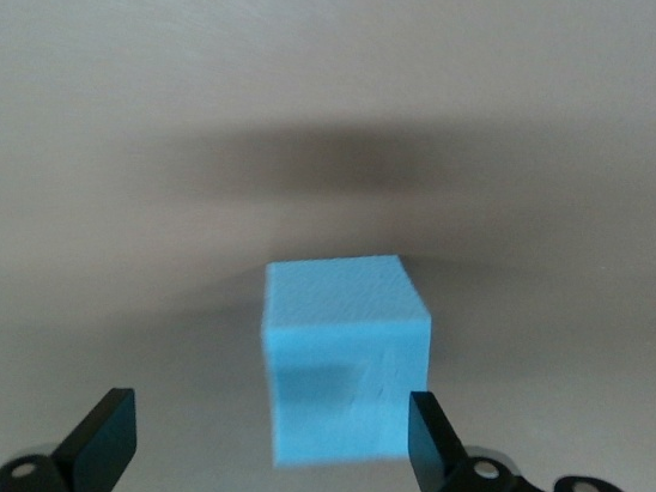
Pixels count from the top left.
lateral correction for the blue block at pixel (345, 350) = right
